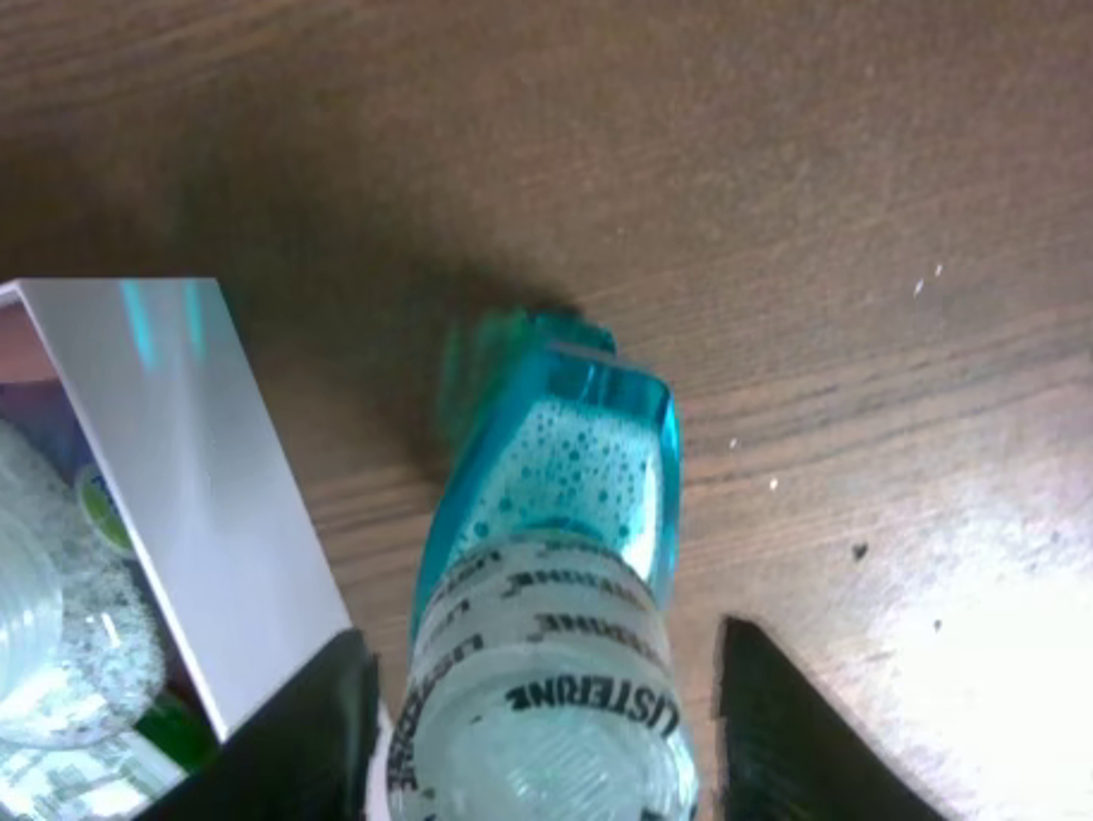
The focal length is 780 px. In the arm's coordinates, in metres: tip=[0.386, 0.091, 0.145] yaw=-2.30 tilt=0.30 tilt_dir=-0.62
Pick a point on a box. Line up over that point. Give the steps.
Box: at (130, 338)
Spot straight below the gripper: (513, 673)
Error right in the image ≈ -0.094 m
Error up in the image ≈ 0.035 m
Image right, in the arm's axes = (cos(yaw), sin(yaw)) = (cos(-2.30), sin(-2.30)) = (-0.666, -0.746)
Image up, in the arm's axes = (-sin(yaw), cos(yaw)) = (0.746, -0.666)
Move = error right × image right + error up × image up = -0.094 × (-0.666, -0.746) + 0.035 × (0.746, -0.666) = (0.089, 0.047) m
Target = tip + move = (0.386, 0.091) + (0.089, 0.047) = (0.475, 0.138) m
Length of the move = √(0.089² + 0.047²) = 0.101 m
Lined up already (within 0.02 m)? 0.101 ≥ 0.02, so no
